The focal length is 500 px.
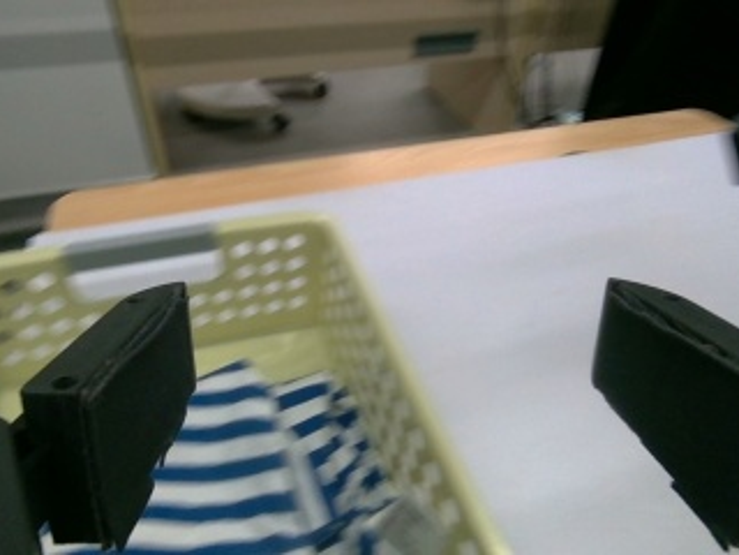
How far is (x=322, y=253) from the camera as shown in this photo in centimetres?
29.6

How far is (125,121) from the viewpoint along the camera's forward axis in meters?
1.294

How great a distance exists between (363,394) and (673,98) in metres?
1.446

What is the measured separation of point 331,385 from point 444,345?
8.5 cm

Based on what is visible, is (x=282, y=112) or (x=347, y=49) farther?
(x=282, y=112)

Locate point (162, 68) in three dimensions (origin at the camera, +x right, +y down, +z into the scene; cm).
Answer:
(-54.0, -54.6, 127.2)

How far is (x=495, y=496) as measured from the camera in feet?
0.848

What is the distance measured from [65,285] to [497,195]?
1.175 ft

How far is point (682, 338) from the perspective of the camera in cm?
7.7

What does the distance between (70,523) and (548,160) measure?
0.531 meters

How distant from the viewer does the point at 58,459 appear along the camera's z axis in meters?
0.060

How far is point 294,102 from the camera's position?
1.991 metres

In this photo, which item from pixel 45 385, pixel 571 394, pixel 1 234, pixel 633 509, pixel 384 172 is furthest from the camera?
pixel 1 234

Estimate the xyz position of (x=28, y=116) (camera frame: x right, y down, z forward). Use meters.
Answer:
(-0.846, -0.399, 1.188)

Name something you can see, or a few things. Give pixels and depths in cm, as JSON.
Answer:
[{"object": "cloth", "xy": [243, 461], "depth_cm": 23.1}]

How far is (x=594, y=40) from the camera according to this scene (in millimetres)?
1687

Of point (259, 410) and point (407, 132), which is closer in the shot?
point (259, 410)

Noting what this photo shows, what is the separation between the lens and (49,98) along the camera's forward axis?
118.3 cm
